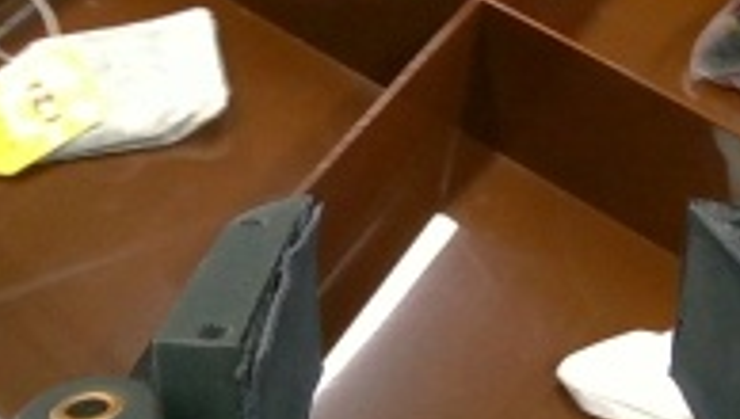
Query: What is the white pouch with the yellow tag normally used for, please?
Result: It looks like a tea bag, which is normally used for brewing a cup of tea.
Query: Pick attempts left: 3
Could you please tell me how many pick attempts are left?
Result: There are 3 pick attempts left.
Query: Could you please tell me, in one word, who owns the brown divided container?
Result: Unknown
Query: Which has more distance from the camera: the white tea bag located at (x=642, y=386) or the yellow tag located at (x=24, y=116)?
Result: The yellow tag sits farther back.
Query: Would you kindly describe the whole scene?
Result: A dark gripper with two fingers is held over a brown container split into compartments by thin walls. A white pouch with a yellow tag lies in the compartment at the upper left, and another white item is partly hidden behind the right finger. A bright strip of reflected light shows on the shiny brown surface.
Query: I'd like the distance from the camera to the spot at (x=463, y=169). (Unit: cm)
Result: It's roughly 21.5 centimetres from the lens.
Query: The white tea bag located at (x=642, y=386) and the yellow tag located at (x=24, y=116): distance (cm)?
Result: Somewhere around 16.2 centimetres.
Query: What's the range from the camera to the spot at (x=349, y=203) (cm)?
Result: Its depth is about 17.8 centimetres.
